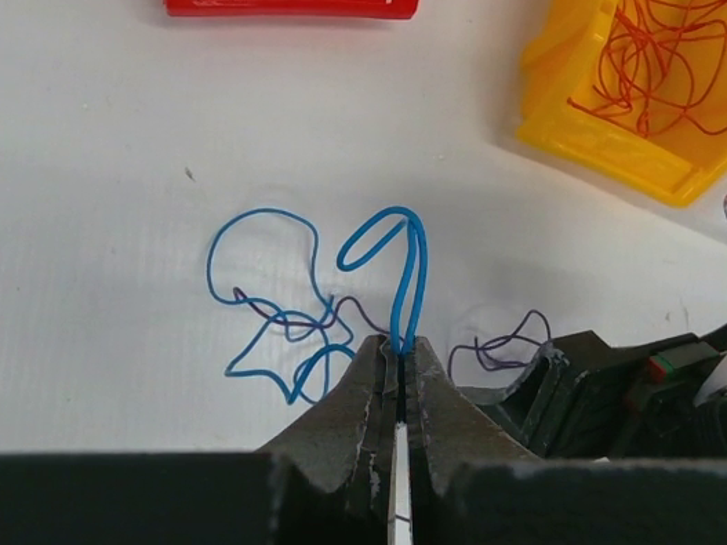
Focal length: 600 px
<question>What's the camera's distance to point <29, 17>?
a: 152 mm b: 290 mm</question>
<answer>b</answer>
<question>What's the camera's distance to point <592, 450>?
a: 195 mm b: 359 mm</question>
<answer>a</answer>
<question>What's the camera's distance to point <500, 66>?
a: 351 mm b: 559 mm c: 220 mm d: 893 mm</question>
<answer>a</answer>
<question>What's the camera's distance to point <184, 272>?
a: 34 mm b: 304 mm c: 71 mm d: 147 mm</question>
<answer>b</answer>
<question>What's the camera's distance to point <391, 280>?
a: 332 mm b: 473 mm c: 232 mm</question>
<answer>a</answer>
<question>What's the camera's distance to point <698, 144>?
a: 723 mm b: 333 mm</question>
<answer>b</answer>
